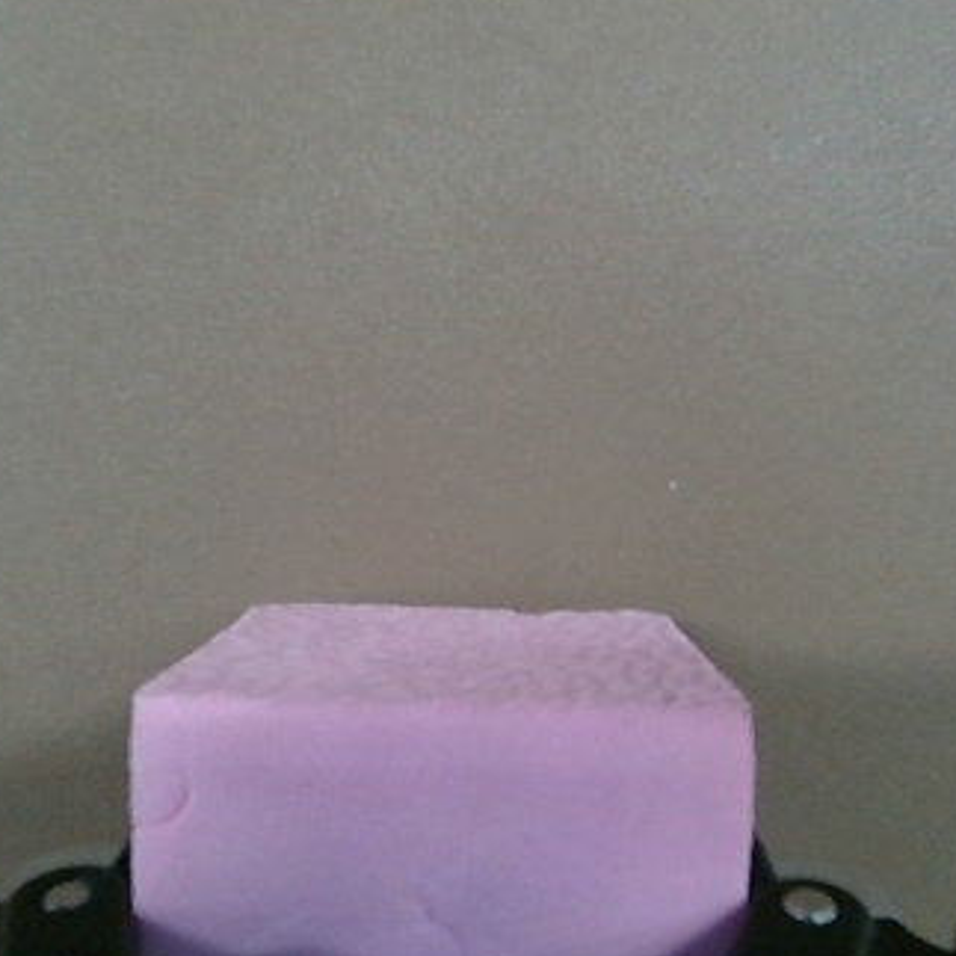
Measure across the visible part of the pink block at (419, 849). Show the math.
Actual size ≈ 5.6 cm
Opposite edges: (134, 849), (747, 849)
Size in pixels = 747 - 134 = 613 px
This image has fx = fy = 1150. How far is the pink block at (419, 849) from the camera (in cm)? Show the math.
Distance = focal length · actual size / size in pixels = 1150 · 5.6 / 613 = 10.5 cm
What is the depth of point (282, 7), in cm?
17.0
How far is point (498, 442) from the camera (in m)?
0.17
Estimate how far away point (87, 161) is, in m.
0.16
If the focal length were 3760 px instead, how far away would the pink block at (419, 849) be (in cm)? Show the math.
Distance = focal length · actual size / size in pixels = 3760 · 5.6 / 613 = 34.3 cm
